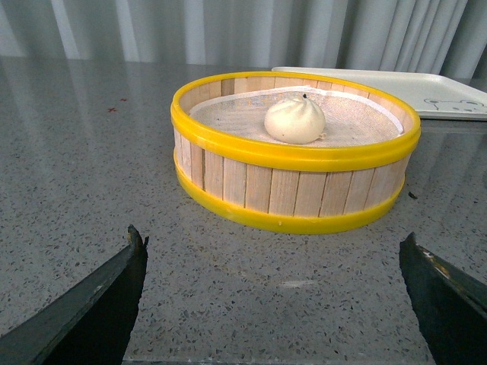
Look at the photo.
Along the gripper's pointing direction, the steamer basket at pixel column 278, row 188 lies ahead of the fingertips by 100mm.
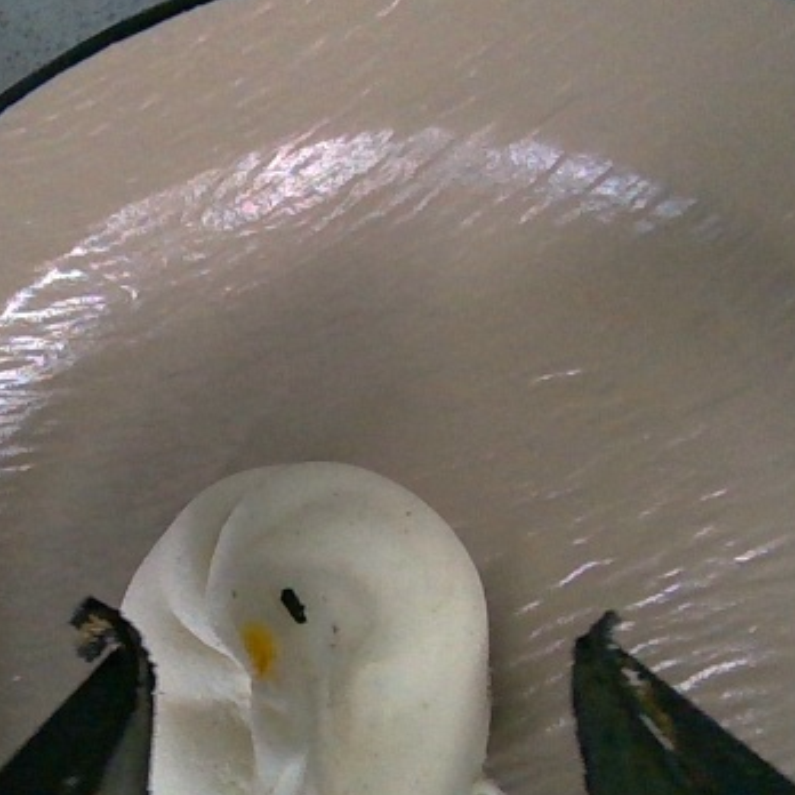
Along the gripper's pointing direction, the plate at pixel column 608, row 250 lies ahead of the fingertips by 60mm.
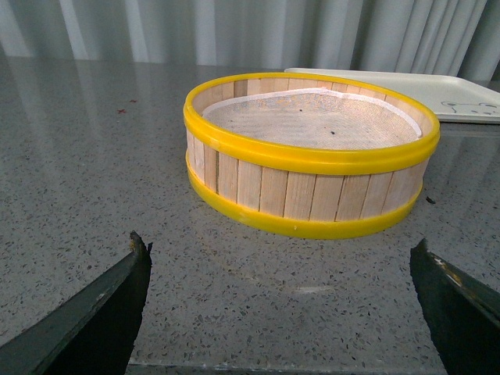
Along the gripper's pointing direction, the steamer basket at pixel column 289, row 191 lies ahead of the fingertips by 101mm.
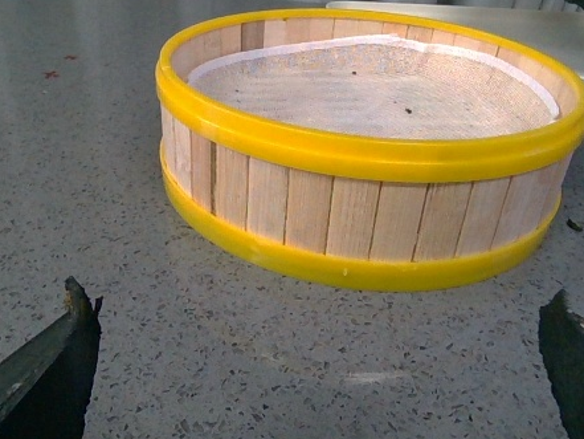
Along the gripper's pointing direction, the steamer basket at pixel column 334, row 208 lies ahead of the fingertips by 102mm.
